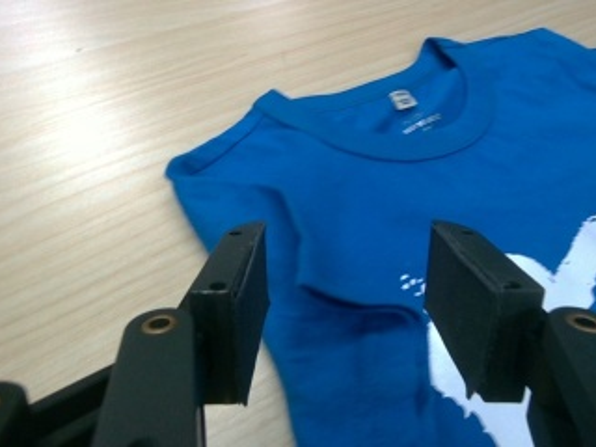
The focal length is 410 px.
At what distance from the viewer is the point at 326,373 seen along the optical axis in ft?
0.449

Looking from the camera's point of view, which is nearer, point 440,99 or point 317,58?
point 440,99

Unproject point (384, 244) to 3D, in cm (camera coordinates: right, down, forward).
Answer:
(3.7, 0.9, 17.1)

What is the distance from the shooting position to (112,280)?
0.550 feet

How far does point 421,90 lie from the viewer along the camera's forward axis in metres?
0.238

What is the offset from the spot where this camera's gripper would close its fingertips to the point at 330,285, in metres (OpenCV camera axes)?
(-0.002, 0.017, 0.046)

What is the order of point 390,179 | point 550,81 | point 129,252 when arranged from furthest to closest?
point 550,81 > point 390,179 > point 129,252

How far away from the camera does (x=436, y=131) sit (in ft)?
0.703

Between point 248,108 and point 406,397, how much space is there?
6.74 inches

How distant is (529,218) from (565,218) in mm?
17

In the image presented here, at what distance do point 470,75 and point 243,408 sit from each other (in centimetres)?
22.4

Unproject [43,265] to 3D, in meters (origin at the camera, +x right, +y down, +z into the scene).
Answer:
(-0.105, 0.017, 0.172)

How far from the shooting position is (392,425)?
12.7cm

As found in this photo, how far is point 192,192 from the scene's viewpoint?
187mm

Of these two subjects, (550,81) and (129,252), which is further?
(550,81)

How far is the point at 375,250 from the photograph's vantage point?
16.9cm

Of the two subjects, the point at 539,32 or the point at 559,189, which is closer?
the point at 559,189

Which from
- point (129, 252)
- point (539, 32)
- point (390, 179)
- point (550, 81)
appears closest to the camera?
point (129, 252)

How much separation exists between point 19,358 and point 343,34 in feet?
0.855

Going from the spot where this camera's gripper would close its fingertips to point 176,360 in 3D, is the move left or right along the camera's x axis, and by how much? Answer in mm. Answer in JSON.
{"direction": "left", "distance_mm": 33}

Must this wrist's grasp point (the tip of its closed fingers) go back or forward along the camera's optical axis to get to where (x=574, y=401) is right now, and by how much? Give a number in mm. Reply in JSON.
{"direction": "back", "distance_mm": 60}

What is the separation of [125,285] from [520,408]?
6.03 inches

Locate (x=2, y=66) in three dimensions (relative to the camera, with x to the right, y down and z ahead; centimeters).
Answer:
(-18.0, -9.6, 25.4)

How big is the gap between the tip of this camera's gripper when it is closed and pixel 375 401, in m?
0.056

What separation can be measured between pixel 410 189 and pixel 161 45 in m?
0.192

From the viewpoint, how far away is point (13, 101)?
0.234 m

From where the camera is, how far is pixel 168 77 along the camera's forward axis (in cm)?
24.9
